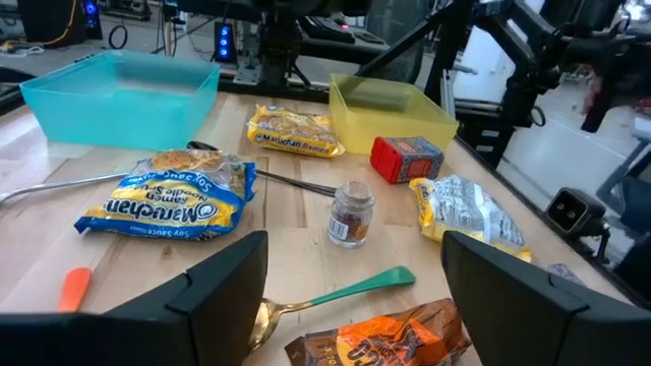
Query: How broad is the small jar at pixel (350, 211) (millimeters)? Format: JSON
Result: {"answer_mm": 39}
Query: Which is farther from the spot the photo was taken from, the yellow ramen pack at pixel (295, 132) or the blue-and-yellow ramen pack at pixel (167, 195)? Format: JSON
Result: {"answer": "yellow ramen pack"}
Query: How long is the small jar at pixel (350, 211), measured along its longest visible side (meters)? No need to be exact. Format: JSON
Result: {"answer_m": 0.07}
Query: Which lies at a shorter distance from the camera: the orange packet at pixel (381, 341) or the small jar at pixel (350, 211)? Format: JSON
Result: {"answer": "orange packet"}
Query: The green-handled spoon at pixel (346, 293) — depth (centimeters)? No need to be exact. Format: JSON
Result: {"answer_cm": 26}
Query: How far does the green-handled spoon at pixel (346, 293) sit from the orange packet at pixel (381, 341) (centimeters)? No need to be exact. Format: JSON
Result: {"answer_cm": 5}
